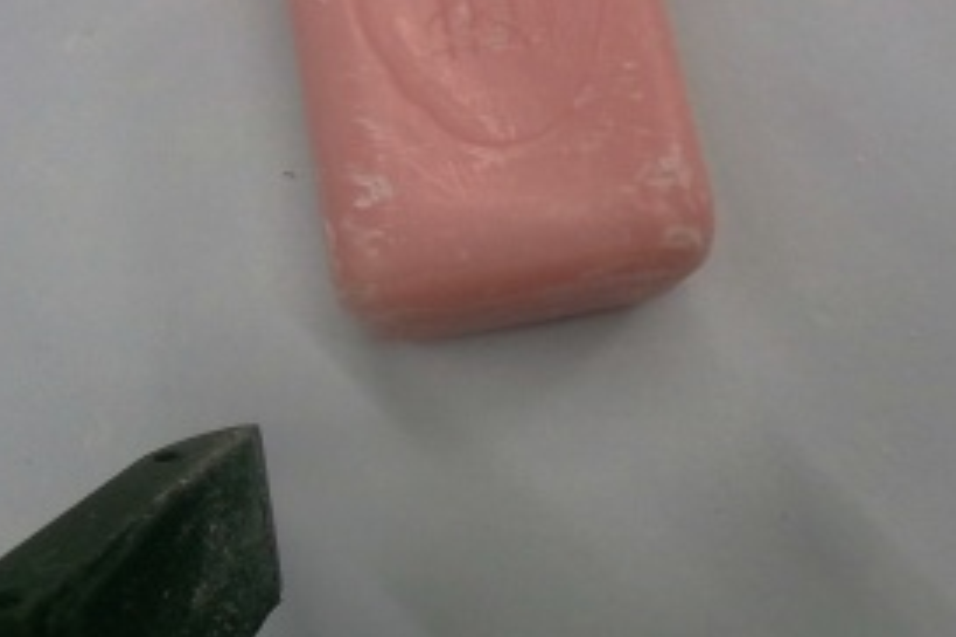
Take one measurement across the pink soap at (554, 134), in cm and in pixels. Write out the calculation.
Real span ≈ 4.8 cm
Edges: (319, 173), (689, 112)
Span in pixels = √((689 − 319)² + (173 − 112)²) = 375 px
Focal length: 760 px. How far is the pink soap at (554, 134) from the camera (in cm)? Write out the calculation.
Distance from the camera = focal length × real span / span in pixels = 760 × 4.8 / 375 = 9.7 cm
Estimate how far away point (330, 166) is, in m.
0.09
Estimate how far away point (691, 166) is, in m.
0.10
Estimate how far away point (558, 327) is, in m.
0.12
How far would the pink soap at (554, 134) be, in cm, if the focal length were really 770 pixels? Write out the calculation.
Distance from the camera = focal length × real span / span in pixels = 770 × 4.8 / 375 = 9.9 cm
